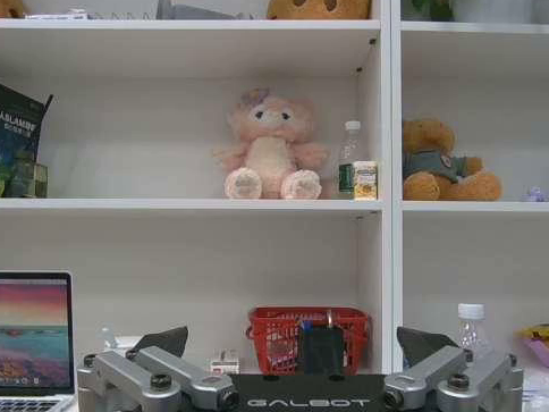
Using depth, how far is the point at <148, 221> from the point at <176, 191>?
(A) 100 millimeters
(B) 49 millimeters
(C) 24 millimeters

A

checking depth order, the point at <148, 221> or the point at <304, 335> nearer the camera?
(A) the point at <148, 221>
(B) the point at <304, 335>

B

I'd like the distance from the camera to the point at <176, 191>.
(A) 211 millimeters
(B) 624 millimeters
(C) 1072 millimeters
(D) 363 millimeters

C

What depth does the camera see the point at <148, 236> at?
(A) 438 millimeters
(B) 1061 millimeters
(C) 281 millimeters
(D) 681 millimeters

B

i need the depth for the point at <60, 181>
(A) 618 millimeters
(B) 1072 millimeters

B

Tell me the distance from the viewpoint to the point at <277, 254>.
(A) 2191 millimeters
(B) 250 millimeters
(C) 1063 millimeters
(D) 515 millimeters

C

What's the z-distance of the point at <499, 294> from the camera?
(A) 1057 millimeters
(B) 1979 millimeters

A

